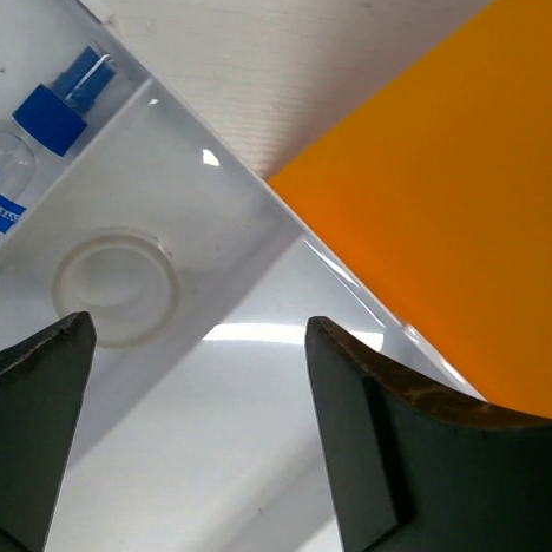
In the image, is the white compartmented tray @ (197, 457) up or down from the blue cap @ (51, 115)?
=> Down.
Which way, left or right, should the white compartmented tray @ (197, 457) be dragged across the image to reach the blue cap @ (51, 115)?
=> Left.
